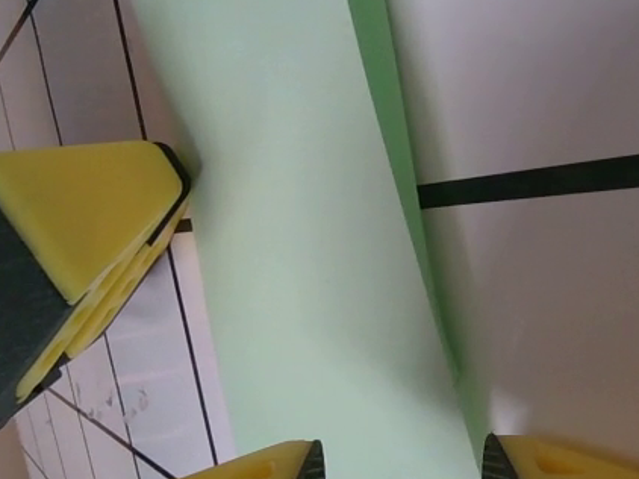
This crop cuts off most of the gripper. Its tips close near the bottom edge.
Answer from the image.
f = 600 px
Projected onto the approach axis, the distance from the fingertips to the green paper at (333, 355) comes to 1.5 inches.
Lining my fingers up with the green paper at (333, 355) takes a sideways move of 0.6 inches to the left.
